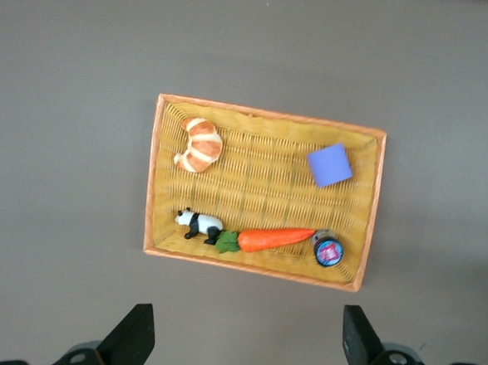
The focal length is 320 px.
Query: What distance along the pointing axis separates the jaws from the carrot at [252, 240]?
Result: ~43.1 centimetres
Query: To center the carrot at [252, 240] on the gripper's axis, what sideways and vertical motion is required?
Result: left by 2.1 centimetres, down by 4.5 centimetres
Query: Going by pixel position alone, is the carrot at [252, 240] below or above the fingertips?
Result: above
